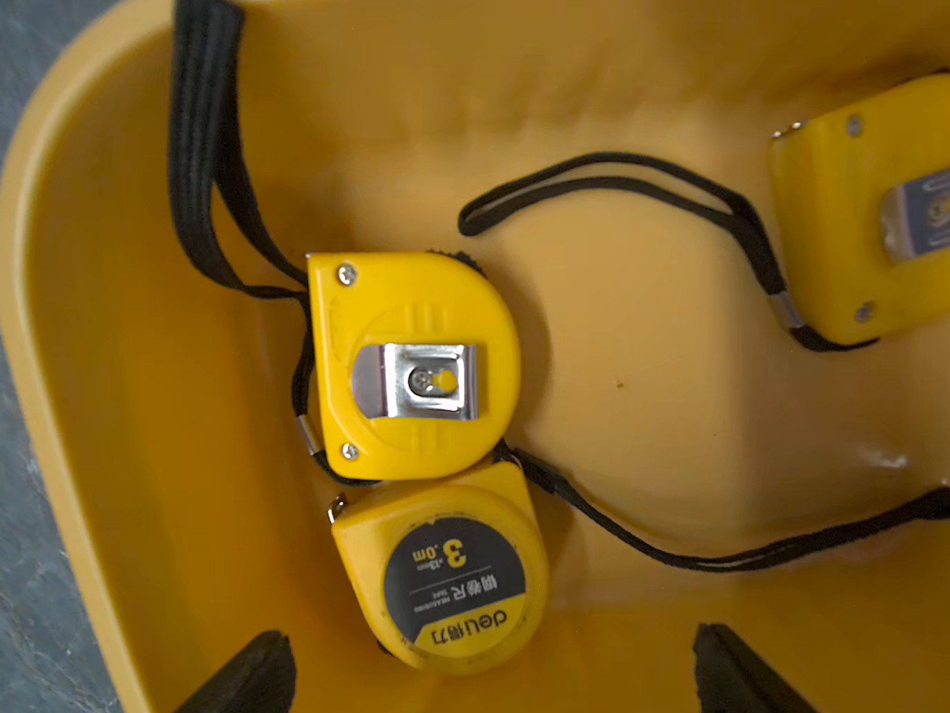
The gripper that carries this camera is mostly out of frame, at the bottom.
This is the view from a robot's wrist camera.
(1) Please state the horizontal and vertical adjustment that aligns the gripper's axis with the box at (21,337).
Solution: Left 8.0cm, up 6.1cm
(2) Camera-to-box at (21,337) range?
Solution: 7.9cm
